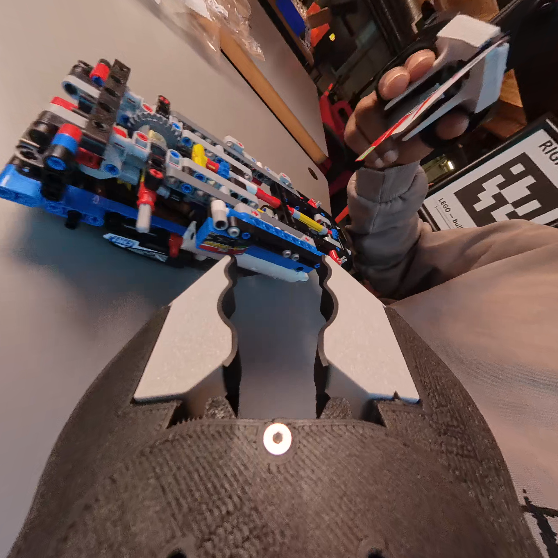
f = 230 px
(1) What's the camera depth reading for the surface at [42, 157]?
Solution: Approximately 9.4 cm.
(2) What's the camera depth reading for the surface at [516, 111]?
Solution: Approximately 423.9 cm.
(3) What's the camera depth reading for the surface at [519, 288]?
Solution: Approximately 25.7 cm.
